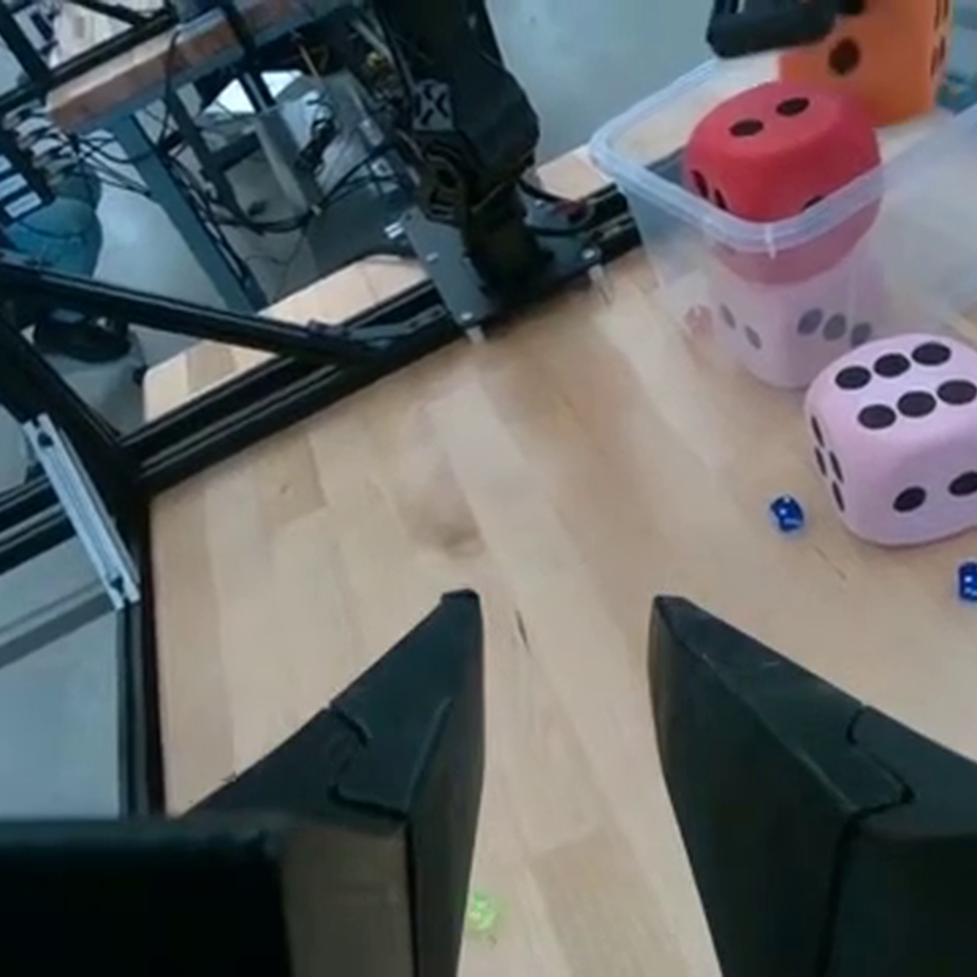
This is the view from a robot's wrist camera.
**Which of the gripper's sides, left or right, faces away from the red die seen at <782, 145> from the wrist camera's view? Answer in JSON.**
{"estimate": "left"}

**If this photo were mirrored horizontally, would the red die seen at <782, 145> appear to the left or right of the small blue die seen at <975, 571>? Answer in JSON.**
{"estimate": "right"}

**With pixel rows counted downward from the top edge, which has the smaller row number, the pink die seen at <910, 411> or the red die seen at <782, 145>? Answer in JSON.**
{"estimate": "the red die"}

